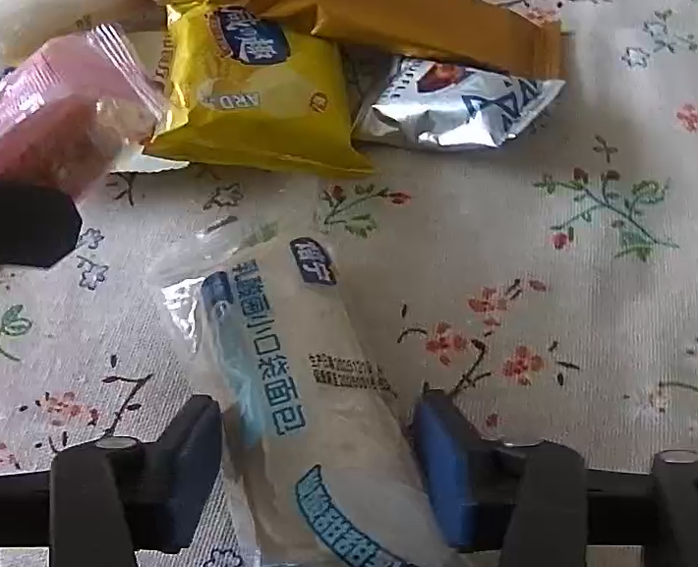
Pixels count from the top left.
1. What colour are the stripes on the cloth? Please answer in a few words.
It is floral, not striped.
2. What's the depth of the surface at (147, 533) in this frame (centimeters)? A rough figure will do. Digits only.
9
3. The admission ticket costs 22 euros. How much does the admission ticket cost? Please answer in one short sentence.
The admission ticket costs 22 euros.
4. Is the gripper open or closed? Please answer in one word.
Open
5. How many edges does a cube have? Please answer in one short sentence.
A cube has twelve edges.
6. Could you estimate how far the surface at (642, 365) is from the camera (centimeters)? A rough figure will do. Digits only.
17
7. How far away from the viewer does the white bread packet located at (310, 402) sit (centimeters)? A rough figure will do. Digits only.
13
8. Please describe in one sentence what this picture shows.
A gripper's dark jaws are positioned on either side of a clear and white packet with blue lettering on a floral cloth, with pink, yellow, gold and silver packets lying behind it.
